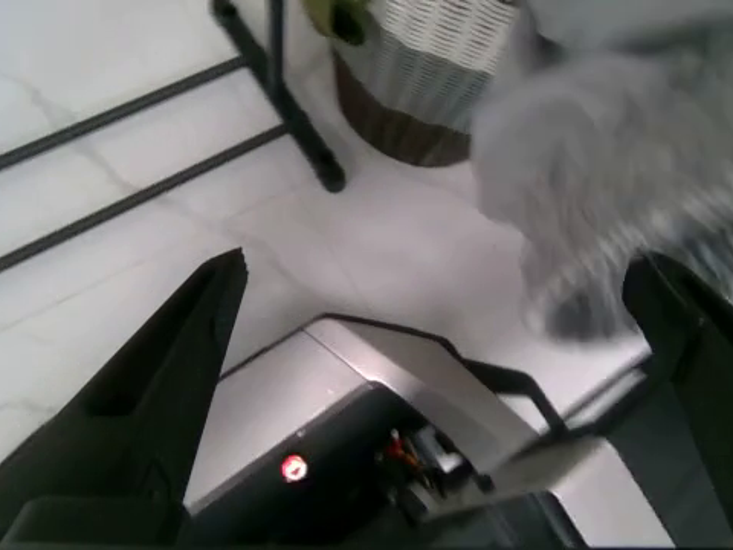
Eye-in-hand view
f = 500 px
Estimate the camera's range to the spot at pixel x=89, y=291. I need it in inches. Format: JSON
=> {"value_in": 30.7}
Am I right that the spot at pixel x=251, y=358 is closer to the camera than the spot at pixel x=353, y=173, or not? Format: JSON
=> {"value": true}
Of the spot at pixel x=100, y=153 and the spot at pixel x=668, y=304, which one is farther from the camera? Format: JSON
=> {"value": "spot at pixel x=100, y=153"}
How much distance separates the camera from the spot at pixel x=101, y=63 in inches? Format: JSON
=> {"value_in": 33.6}
Checking: how far is the spot at pixel x=89, y=291 from the spot at pixel x=100, y=153 in inches? Format: JSON
=> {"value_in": 8.8}
What is the distance between the camera and the spot at pixel x=298, y=220 in inches? Format: JSON
=> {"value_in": 33.7}
